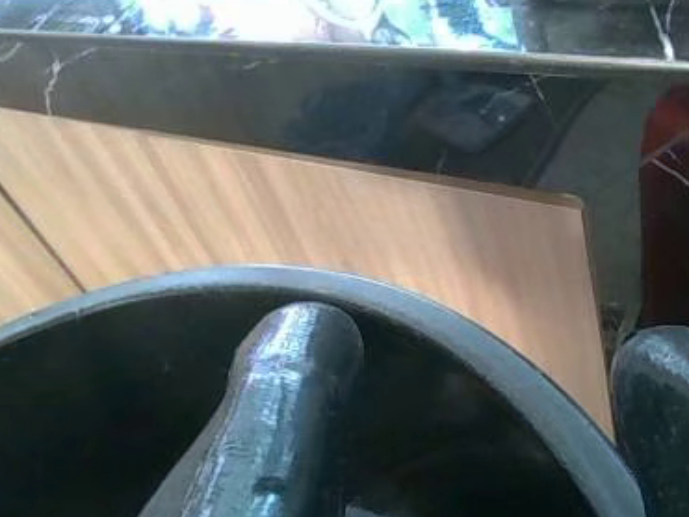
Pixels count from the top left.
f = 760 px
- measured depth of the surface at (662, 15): 39.6 centimeters
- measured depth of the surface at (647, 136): 40.1 centimeters
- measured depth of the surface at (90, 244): 114.2 centimeters
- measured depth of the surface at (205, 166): 77.0 centimeters
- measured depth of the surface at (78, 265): 124.0 centimeters
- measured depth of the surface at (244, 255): 85.5 centimeters
